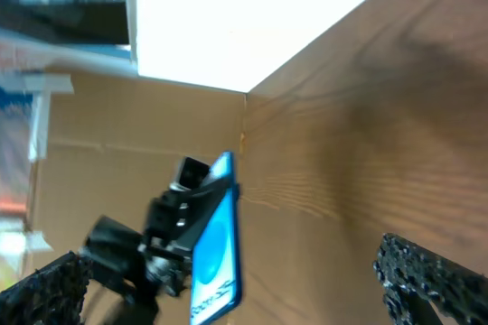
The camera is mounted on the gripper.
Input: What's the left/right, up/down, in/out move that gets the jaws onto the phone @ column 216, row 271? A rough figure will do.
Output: left by 0 inches, down by 4 inches and forward by 4 inches
